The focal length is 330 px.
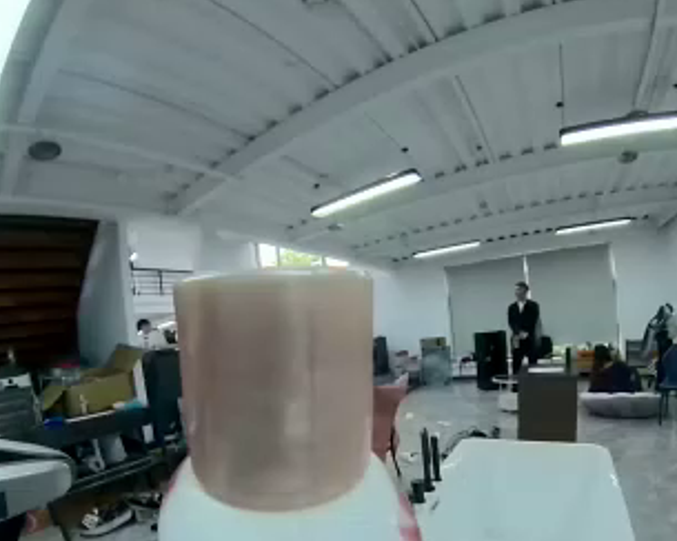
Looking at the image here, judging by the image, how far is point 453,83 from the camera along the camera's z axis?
252.9 centimetres

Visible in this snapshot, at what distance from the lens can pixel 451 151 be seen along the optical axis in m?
3.570

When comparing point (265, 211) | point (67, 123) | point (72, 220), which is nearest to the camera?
point (67, 123)

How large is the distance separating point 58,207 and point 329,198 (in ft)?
9.740

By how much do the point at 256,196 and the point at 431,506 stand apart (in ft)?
11.893

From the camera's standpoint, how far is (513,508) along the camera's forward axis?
4.380 ft

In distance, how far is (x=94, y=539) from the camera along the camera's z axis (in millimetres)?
1463

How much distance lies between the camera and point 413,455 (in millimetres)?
2821

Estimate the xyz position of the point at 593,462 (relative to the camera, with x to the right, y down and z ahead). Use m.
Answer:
(1.218, 0.775, 1.204)

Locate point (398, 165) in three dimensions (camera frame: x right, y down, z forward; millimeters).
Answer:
(643, -1142, 3762)

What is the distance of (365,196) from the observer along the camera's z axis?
3529mm

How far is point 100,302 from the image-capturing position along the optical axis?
10.956 ft

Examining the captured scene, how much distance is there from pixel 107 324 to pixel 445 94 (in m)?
3.937

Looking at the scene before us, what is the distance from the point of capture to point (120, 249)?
122.81 inches

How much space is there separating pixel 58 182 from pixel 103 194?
17.12 inches

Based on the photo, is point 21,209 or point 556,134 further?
point 556,134

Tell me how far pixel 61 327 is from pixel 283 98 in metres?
4.034

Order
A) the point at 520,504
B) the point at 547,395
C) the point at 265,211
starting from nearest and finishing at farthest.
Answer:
the point at 520,504 < the point at 547,395 < the point at 265,211

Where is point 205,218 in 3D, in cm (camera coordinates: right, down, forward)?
(-154.5, -67.0, 391.1)

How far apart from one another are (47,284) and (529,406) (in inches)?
202.92

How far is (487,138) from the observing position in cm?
333.0

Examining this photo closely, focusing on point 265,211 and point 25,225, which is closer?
point 25,225

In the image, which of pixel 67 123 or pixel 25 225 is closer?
pixel 67 123
